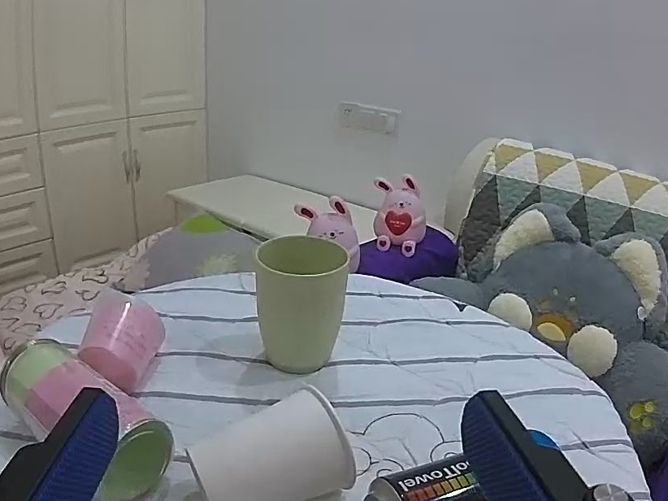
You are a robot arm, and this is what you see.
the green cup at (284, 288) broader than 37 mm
Yep
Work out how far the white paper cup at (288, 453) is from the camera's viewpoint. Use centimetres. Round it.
27
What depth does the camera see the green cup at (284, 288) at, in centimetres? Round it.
39
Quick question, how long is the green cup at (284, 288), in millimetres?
120
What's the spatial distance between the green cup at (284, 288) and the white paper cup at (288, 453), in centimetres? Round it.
15
